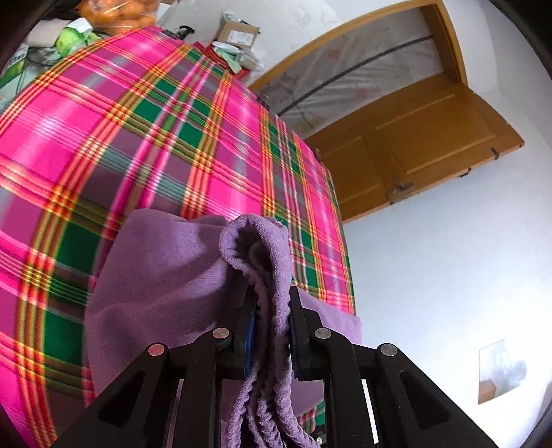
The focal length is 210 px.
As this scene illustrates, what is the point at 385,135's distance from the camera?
1.28m

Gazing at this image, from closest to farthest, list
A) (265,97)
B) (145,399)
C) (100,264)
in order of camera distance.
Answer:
(145,399) → (100,264) → (265,97)

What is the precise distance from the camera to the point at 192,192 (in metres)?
0.24

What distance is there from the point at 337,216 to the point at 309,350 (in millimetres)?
590

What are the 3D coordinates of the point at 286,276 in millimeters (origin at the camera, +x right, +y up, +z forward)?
(6, -21, 110)

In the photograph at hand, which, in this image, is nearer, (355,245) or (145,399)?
(145,399)

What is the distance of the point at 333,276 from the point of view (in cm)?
46.3

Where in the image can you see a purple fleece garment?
(161, 275)

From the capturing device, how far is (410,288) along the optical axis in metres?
1.11

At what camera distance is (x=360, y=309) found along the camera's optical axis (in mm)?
1290

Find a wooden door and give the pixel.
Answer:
(431, 145)

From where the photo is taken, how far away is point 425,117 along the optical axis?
107.3cm

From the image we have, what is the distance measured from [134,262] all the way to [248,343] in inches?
4.80

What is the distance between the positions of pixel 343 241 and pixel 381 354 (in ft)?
1.83

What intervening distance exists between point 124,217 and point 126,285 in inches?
2.73

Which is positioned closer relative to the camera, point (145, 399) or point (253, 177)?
point (145, 399)

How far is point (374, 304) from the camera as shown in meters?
1.24

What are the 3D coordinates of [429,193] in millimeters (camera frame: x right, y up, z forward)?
(1080, 303, 1188)

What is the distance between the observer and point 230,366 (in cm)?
6.7
